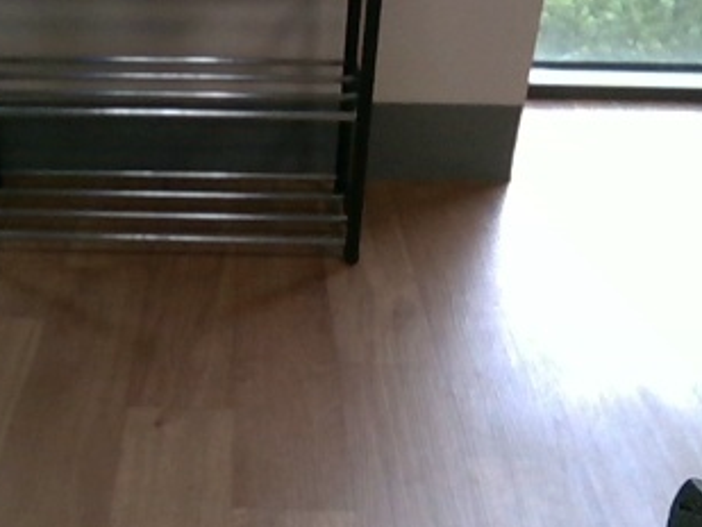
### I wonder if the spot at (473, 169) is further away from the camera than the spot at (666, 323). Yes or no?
yes

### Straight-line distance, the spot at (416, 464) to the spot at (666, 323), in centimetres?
40.1

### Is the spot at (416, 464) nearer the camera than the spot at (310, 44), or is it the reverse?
spot at (416, 464)

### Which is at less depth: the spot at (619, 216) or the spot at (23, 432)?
spot at (23, 432)

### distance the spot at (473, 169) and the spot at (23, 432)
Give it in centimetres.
76.7

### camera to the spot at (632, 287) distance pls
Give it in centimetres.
114.8

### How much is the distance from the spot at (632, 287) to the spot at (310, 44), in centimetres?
51.5

